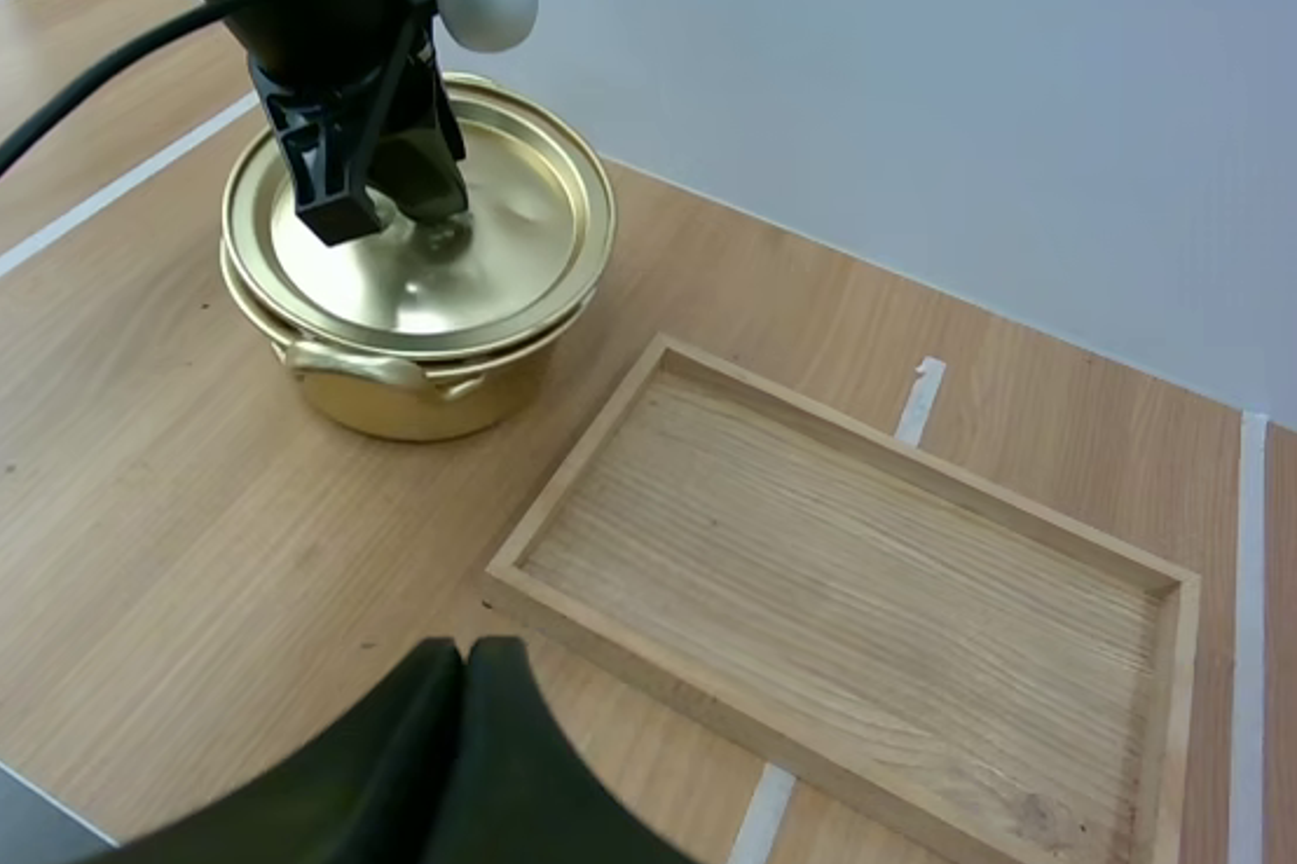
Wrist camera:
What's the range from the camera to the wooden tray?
roughly 15.3 inches
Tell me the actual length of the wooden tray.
roughly 10.2 inches
